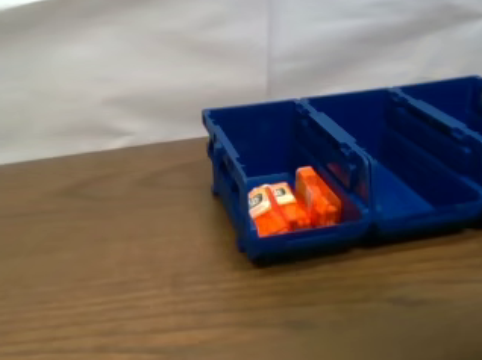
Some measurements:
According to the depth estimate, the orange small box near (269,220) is 40 cm from the camera.
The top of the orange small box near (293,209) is 4 cm above the table.
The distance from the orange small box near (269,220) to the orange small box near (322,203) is 5 cm.
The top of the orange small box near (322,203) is 4 cm above the table.
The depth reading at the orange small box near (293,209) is 41 cm.
